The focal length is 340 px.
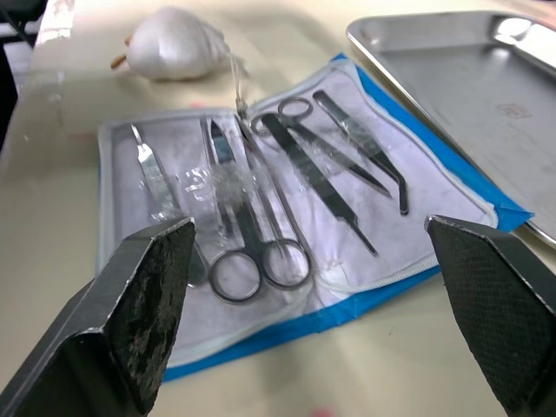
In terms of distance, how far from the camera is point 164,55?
245 mm

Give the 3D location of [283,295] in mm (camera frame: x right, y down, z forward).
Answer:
(2, 38, 144)

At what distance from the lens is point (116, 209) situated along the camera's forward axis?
0.574 feet

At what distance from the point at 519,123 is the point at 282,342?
247 mm

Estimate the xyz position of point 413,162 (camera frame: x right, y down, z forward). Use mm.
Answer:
(78, -25, 194)

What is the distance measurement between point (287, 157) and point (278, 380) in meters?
0.124

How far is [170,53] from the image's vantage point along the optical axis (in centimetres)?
24.5

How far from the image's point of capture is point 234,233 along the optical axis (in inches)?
6.52

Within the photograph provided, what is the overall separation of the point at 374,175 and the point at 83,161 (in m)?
0.172

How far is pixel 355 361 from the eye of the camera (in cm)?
12.8

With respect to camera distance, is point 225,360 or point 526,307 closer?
point 526,307

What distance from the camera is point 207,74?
0.920 feet

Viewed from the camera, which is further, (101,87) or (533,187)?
(101,87)

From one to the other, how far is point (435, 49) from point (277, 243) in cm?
29.3

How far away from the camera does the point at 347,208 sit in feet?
0.584

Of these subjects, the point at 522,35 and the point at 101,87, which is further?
the point at 522,35

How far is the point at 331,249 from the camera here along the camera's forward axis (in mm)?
160

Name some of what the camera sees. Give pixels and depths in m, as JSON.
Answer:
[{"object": "instruments", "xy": [260, 195], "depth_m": 0.184}]
